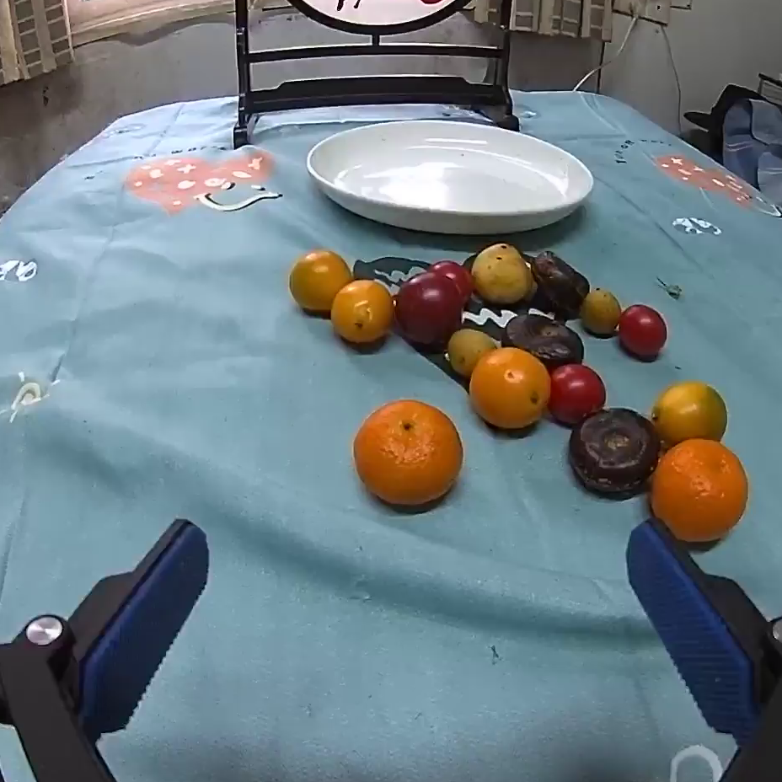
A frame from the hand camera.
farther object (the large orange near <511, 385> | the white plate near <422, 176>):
the white plate
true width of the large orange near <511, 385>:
0.037 metres
